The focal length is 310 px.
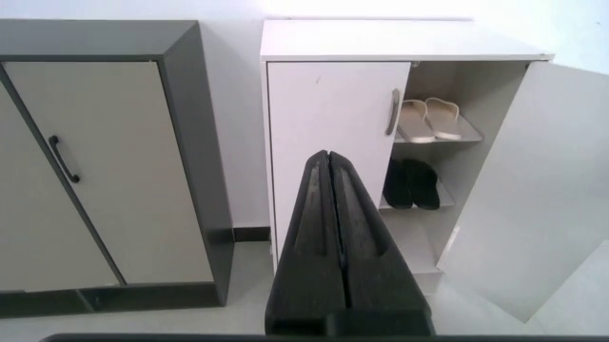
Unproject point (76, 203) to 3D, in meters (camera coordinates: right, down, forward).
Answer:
(-0.489, 0.063, 0.687)

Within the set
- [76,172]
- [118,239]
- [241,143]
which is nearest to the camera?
[76,172]

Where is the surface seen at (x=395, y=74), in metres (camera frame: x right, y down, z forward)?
(0.165, -0.175, 0.549)

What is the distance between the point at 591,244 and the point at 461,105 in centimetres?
40.1

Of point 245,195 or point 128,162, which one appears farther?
point 245,195

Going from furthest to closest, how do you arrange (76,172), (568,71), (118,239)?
(118,239) → (76,172) → (568,71)

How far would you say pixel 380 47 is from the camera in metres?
0.556

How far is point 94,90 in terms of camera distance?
53.4 centimetres

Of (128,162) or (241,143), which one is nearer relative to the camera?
(128,162)

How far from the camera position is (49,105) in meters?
0.547

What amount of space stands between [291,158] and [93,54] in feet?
1.242

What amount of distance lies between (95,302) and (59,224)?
0.377m

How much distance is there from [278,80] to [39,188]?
1.812 feet

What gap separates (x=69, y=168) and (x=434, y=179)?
0.881m

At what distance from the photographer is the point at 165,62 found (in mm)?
518

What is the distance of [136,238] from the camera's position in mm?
769

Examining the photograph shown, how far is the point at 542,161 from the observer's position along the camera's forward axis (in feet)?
2.027

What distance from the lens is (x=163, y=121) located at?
57.3 cm

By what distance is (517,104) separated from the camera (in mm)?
602

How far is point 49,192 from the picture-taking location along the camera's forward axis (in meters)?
0.663

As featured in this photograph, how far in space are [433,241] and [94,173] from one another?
910 millimetres

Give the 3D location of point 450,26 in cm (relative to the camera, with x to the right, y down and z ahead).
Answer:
(34.4, -34.2, 71.9)

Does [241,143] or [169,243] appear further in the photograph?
[241,143]
